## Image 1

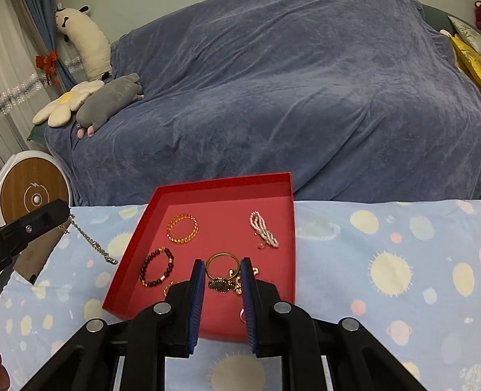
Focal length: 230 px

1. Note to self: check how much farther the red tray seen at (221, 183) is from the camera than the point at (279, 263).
about 85 millimetres
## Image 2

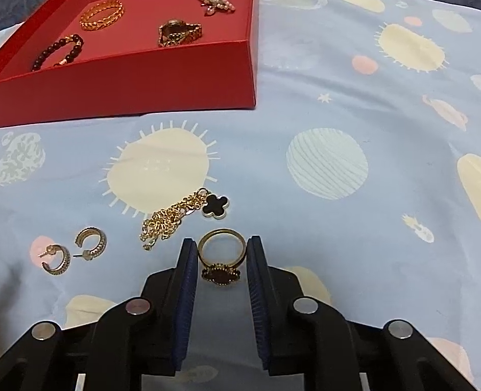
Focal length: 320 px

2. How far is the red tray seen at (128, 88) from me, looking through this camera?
about 181 millimetres
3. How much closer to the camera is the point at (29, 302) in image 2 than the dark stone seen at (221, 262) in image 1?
171 millimetres
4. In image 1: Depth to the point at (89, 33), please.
about 1110 millimetres
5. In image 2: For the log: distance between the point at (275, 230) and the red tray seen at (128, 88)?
about 124 millimetres
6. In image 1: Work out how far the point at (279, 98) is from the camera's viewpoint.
about 704 millimetres
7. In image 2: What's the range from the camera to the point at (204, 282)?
about 142 millimetres
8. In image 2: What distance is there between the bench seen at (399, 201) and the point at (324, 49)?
about 135 millimetres
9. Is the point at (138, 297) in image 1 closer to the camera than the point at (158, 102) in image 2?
no
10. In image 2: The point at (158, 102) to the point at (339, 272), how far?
about 146 millimetres
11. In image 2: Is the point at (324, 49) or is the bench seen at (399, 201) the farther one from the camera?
the point at (324, 49)
